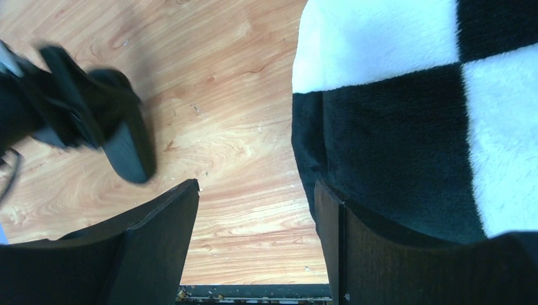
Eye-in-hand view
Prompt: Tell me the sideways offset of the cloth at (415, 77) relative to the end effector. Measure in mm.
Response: right: 64 millimetres

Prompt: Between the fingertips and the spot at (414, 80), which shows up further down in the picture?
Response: the fingertips

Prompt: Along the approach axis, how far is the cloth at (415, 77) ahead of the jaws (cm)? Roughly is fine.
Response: ~1 centimetre

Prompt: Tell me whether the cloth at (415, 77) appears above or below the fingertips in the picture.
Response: above

